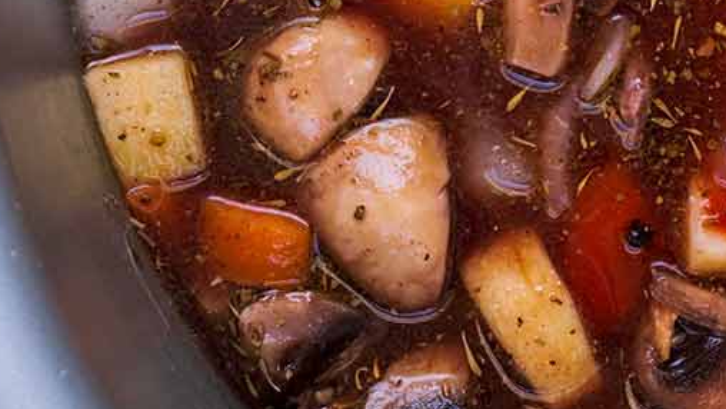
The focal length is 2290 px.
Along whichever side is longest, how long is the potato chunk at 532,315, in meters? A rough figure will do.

0.03 m

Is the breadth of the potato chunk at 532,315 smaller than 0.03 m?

yes

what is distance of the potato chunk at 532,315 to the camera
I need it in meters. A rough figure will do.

0.39 m

